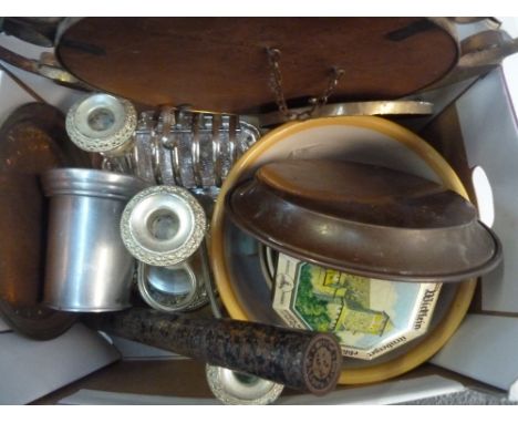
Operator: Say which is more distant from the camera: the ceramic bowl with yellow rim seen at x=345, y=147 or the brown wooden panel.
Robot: ceramic bowl with yellow rim
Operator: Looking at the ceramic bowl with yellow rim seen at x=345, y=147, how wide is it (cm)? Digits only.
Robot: 24.2
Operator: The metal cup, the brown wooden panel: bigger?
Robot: brown wooden panel
